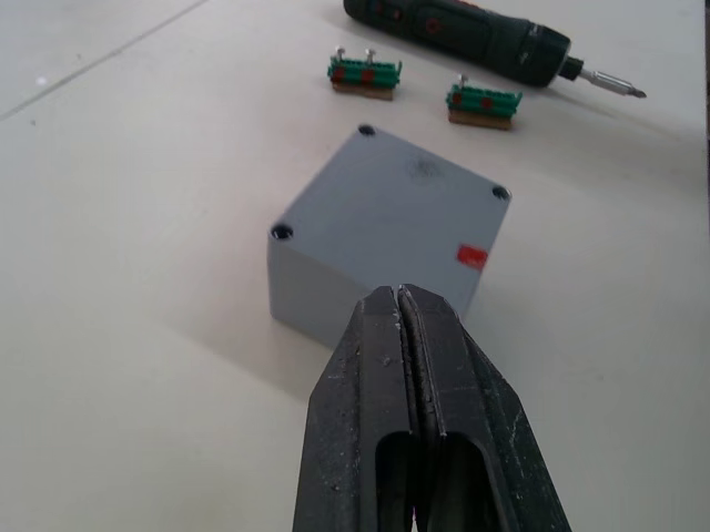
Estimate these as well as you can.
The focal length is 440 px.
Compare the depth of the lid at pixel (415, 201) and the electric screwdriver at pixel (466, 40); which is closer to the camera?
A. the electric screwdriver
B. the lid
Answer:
B. the lid
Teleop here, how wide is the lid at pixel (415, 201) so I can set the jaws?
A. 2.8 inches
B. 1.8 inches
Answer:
A. 2.8 inches
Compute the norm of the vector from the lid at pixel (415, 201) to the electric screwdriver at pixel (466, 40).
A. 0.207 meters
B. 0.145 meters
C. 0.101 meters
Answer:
A. 0.207 meters
